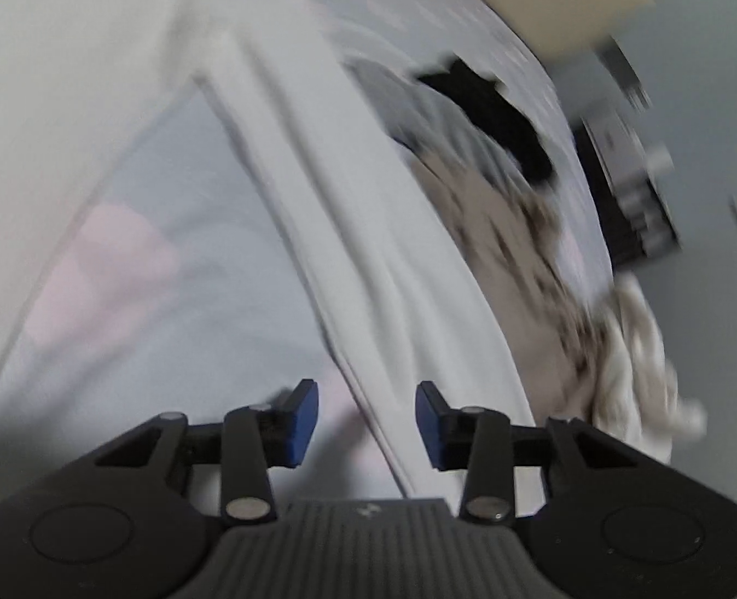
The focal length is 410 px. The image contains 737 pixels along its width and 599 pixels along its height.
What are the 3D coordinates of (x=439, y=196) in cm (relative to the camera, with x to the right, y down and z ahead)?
(4.8, -7.0, 27.0)

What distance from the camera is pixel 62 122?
0.460 ft

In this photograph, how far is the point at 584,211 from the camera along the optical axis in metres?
0.632

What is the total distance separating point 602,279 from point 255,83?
556 millimetres

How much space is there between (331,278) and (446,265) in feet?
0.255

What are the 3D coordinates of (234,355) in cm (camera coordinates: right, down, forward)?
(-5.8, 2.4, 16.8)

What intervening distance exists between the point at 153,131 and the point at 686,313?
4.693ft

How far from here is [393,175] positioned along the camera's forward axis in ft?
0.841

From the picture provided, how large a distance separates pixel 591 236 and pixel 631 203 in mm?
696

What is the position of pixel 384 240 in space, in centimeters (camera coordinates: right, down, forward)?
(0.9, -3.3, 22.8)

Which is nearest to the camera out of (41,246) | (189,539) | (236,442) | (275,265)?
(189,539)

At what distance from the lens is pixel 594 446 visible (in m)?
0.078

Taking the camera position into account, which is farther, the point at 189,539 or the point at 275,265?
the point at 275,265

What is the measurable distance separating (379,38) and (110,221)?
1.243ft

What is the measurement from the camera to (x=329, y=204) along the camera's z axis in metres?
0.222

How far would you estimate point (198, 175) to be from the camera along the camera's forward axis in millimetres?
188

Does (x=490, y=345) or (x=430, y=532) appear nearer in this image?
(x=430, y=532)

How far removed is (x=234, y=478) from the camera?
0.219ft

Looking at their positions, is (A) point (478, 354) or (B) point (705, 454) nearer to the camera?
(A) point (478, 354)

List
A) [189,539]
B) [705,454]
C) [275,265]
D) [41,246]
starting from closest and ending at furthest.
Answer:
[189,539] < [41,246] < [275,265] < [705,454]

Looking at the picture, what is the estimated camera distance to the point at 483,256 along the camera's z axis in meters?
0.271

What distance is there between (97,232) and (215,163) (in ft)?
0.252

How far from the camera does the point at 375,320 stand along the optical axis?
0.208m
